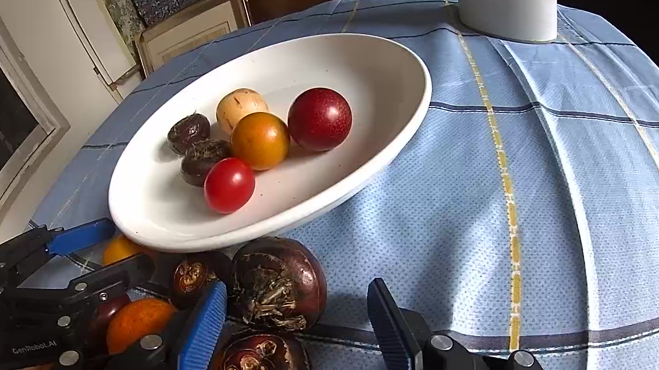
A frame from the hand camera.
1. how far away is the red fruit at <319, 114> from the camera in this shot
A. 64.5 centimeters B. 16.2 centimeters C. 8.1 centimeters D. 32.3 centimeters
B. 16.2 centimeters
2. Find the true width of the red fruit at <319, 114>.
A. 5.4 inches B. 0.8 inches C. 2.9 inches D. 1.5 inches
D. 1.5 inches
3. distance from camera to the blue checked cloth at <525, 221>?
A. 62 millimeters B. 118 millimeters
B. 118 millimeters
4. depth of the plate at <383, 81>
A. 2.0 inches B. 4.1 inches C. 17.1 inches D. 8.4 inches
D. 8.4 inches
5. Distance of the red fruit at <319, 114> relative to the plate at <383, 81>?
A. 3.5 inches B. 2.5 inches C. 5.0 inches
A. 3.5 inches
